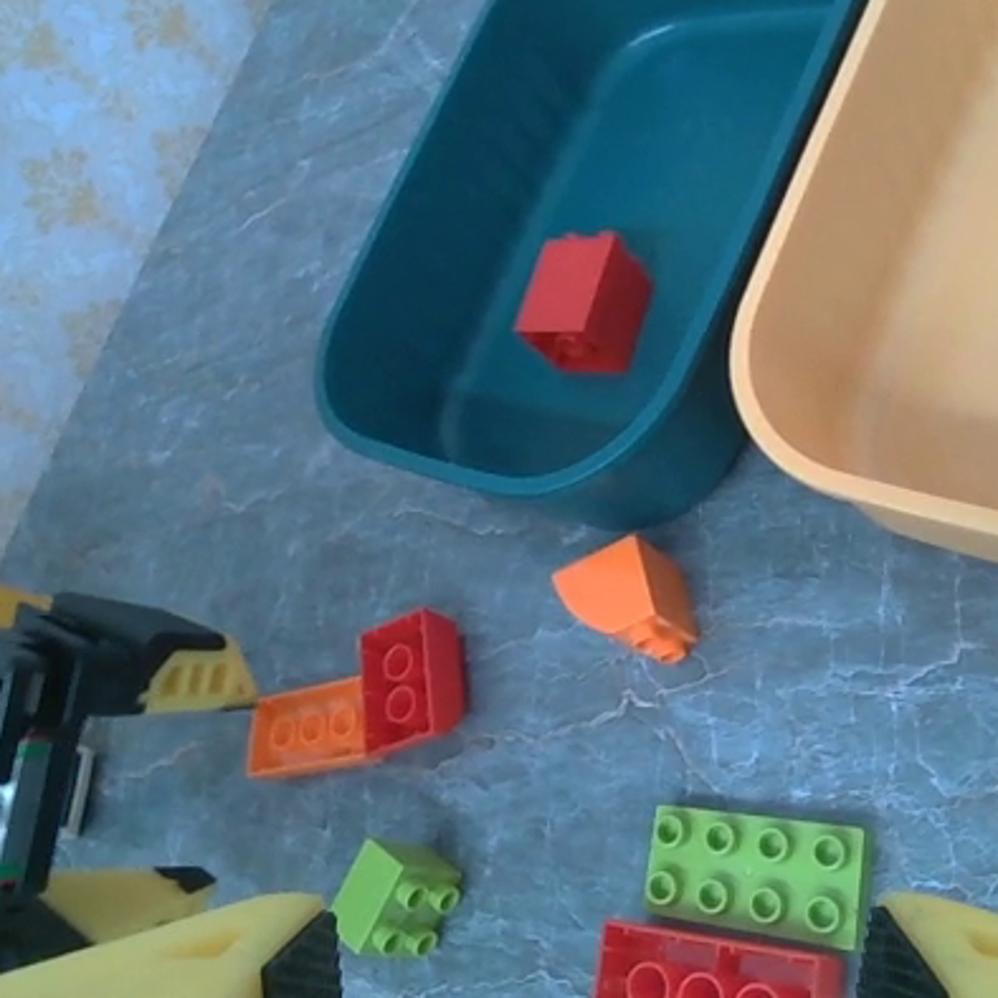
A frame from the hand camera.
If you scatter-plot the objects' pixel coordinates on matplotlib's default y-up axes without inverting them, which of the green brick near (761, 870) or the red cube near (586, 305) is plotted lower? Return JSON.
=> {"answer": "the red cube"}
After a left-right flip of the image, is the red cube near (586, 305) to the left or right of the green brick near (761, 870)? Return JSON.
=> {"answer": "right"}
To line the green brick near (761, 870) up vertically with the red cube near (586, 305) in the picture, must the green brick near (761, 870) slide to the left? Return JSON.
=> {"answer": "yes"}
